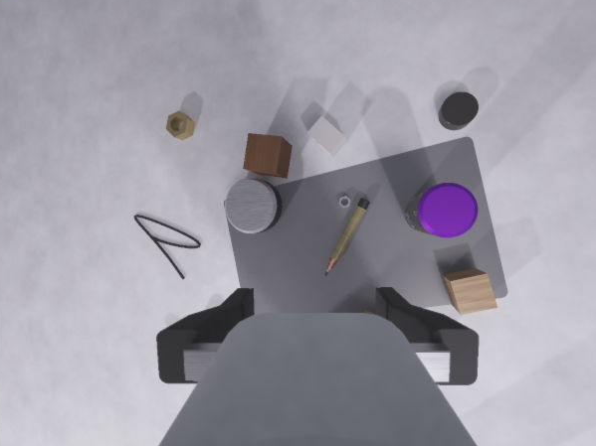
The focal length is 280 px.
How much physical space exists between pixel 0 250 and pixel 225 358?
82.6 cm

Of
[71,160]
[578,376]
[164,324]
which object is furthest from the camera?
[71,160]

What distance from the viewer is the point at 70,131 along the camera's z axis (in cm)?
56.4

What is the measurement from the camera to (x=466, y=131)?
0.376m

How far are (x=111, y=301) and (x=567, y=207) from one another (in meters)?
0.738

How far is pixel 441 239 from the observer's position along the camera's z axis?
386mm

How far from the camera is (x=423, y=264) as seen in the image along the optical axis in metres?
0.392

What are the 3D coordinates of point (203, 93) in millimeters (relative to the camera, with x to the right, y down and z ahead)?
(-160, -220, 484)

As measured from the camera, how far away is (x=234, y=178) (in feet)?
1.542

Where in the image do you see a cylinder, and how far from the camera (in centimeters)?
(458,110), 36.0 centimeters

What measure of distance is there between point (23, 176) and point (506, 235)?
34.82 inches

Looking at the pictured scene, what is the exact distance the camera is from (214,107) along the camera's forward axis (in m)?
0.478

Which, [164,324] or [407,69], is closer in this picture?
[407,69]

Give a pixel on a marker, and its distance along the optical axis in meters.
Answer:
(347, 232), 0.405 meters

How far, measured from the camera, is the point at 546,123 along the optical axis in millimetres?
352

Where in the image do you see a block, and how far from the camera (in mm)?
(470, 291), 339 mm

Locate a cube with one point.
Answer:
(268, 155)

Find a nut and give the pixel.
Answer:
(347, 205)

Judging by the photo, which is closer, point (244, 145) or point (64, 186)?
point (244, 145)

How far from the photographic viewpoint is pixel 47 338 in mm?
587

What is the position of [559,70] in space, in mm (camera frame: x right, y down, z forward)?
(329, -193, 347)

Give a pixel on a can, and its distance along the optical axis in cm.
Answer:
[443,211], 26.3 cm

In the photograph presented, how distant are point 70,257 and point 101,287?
9.6 cm
